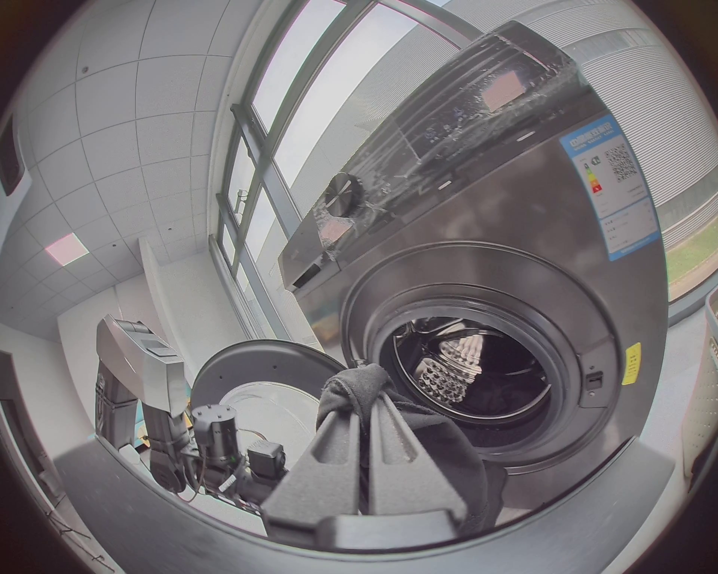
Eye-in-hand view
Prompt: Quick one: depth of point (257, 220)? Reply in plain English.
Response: Depth: 202.7 centimeters.

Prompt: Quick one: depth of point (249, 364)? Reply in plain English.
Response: Depth: 34.4 centimeters.

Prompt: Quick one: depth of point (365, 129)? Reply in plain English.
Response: Depth: 83.5 centimeters.

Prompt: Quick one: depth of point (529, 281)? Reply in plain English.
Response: Depth: 14.9 centimeters.

